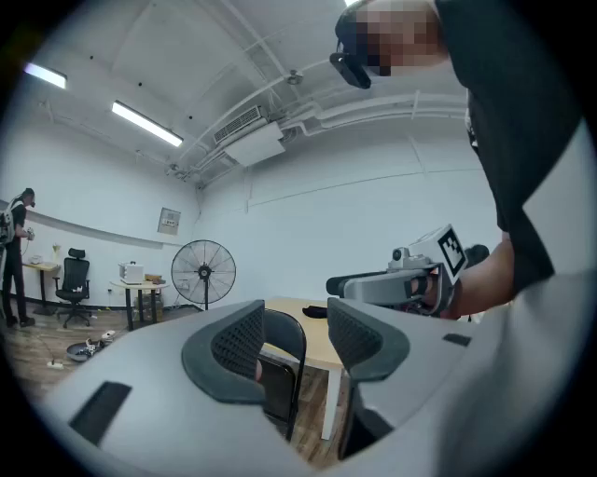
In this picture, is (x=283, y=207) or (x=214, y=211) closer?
(x=283, y=207)

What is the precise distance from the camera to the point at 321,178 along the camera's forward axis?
194.0 centimetres

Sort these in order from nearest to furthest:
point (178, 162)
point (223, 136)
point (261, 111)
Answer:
1. point (261, 111)
2. point (223, 136)
3. point (178, 162)

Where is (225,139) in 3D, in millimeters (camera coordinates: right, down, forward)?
(-1108, -1498, 1813)

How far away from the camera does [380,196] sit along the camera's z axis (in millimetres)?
1546

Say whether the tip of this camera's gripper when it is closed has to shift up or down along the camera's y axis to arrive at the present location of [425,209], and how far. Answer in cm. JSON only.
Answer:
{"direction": "up", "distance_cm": 35.4}

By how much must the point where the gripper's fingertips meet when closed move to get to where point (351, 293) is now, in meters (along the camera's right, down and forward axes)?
(0.051, 0.009, 0.030)

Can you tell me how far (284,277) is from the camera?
6.274ft

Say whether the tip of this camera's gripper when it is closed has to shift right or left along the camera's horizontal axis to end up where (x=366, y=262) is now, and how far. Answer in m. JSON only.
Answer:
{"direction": "right", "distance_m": 0.787}

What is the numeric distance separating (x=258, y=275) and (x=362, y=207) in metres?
1.764

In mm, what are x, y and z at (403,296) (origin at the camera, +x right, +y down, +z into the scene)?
(119, 69, 127)

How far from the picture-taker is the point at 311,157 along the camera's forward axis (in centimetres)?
208.5

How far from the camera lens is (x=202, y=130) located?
6.602 feet

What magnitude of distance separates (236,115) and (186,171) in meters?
1.942

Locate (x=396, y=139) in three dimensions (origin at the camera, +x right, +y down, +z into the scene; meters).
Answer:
(1.435, -1.374, 1.531)

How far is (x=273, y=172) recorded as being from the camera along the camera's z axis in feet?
7.776

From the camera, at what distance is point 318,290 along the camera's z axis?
1674 mm

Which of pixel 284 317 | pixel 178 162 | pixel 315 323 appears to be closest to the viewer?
pixel 284 317

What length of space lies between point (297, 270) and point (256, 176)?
1932 mm

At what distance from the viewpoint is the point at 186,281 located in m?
1.405

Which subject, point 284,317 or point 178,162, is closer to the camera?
point 284,317

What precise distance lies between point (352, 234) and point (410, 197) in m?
0.850

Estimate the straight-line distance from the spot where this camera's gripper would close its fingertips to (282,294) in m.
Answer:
1.943

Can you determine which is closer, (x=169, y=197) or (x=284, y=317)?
(x=284, y=317)

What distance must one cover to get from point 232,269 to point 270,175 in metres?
1.698

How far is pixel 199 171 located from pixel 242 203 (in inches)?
62.88

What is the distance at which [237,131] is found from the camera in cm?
172.0
